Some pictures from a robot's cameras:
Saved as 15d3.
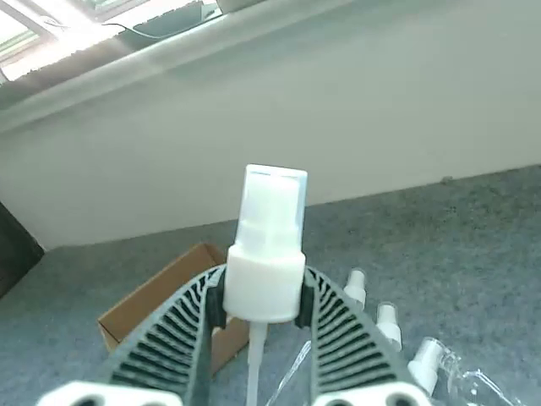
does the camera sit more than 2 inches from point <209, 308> yes
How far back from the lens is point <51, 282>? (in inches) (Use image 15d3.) 25.6 inches
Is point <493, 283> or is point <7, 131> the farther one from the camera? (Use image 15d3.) point <7, 131>
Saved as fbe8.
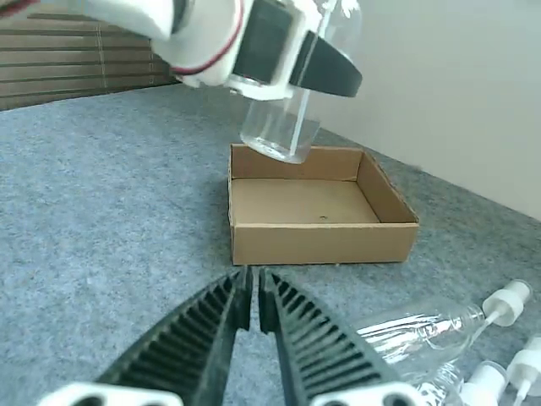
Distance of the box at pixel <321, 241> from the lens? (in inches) 12.0 inches
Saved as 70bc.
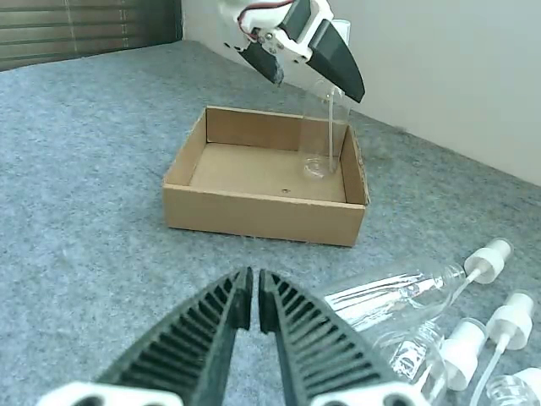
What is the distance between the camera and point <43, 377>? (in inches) 8.0 inches
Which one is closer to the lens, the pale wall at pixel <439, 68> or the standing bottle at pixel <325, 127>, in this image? the standing bottle
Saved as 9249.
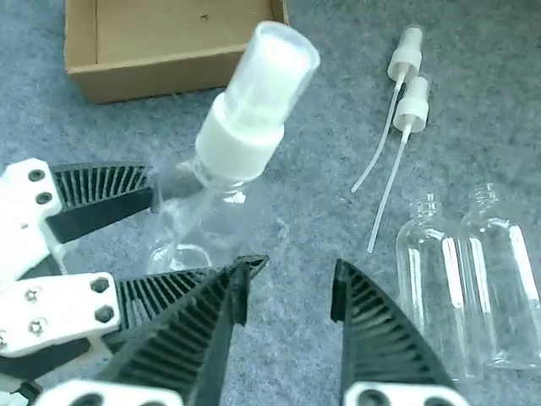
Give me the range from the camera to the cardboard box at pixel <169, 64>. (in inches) 10.3 inches
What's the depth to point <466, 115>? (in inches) 11.4 inches
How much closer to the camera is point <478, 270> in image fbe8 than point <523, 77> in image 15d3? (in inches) 2.1 inches
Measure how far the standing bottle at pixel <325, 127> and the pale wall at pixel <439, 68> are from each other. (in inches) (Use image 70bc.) 7.1 inches
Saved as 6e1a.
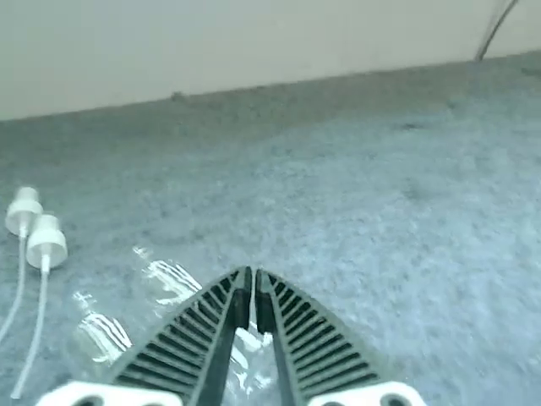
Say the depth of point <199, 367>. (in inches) 3.3 inches
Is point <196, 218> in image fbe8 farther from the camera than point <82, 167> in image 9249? yes
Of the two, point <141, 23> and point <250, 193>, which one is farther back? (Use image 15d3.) point <141, 23>
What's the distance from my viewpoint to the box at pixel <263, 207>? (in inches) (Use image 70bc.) 11.1 inches
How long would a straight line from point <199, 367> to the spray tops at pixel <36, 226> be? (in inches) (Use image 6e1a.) 9.0 inches
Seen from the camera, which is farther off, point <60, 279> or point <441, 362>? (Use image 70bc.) point <60, 279>
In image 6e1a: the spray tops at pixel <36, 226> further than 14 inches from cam no
